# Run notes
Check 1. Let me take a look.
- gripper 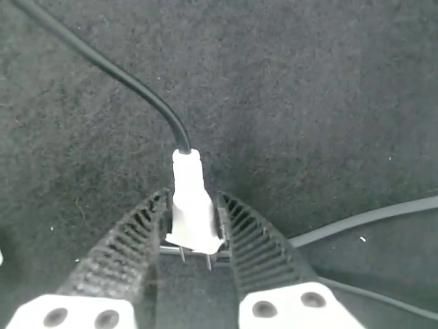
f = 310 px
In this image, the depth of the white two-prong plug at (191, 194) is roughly 11.7 cm.
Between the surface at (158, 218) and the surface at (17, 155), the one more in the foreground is the surface at (158, 218).
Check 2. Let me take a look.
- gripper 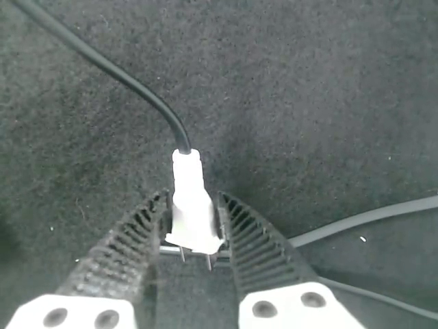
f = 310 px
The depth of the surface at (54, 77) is 14.6 cm.
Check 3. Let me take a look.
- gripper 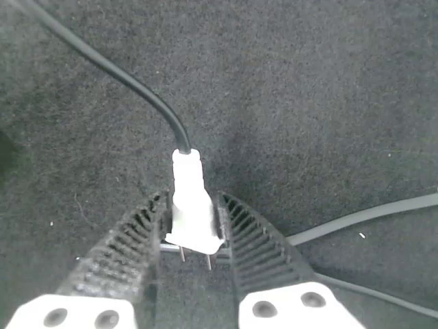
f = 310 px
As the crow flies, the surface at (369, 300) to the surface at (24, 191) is 16.6 cm.
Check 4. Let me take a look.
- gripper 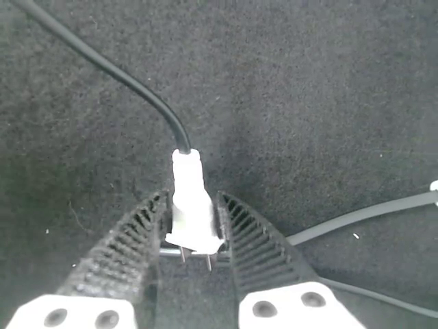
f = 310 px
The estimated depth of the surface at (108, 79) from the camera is 14.5 cm.
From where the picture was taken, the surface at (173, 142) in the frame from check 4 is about 14.4 cm away.
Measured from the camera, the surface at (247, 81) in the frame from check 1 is 14.0 cm away.
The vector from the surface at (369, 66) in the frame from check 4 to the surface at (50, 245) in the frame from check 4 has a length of 16.8 cm.
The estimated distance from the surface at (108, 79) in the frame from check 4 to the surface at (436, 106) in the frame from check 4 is 14.7 cm.
